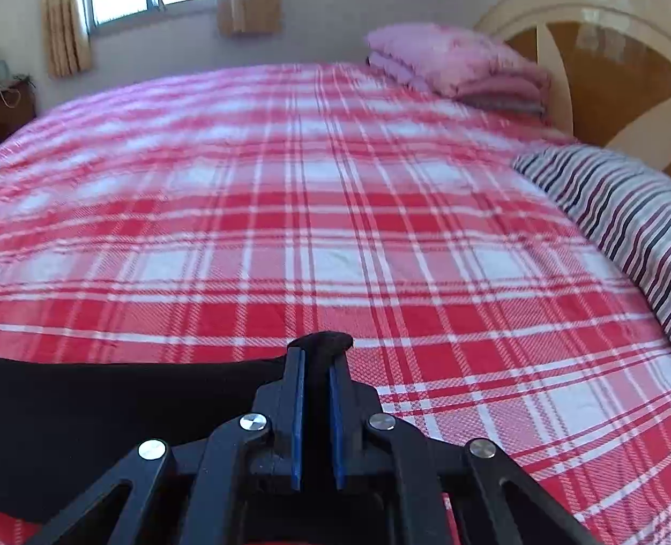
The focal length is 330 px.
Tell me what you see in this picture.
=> I see my black gripper pinching a piece of black fabric above a bed with a red and white plaid cover, with a striped pillow on the right and folded pink bedding near the headboard.
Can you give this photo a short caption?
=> A robot gripper holds dark cloth over a plaid bedspread.
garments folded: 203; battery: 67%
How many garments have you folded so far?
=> 203 garments
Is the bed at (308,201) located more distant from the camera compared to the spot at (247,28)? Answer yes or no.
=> no
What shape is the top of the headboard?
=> The top of the headboard is curved like an arch.
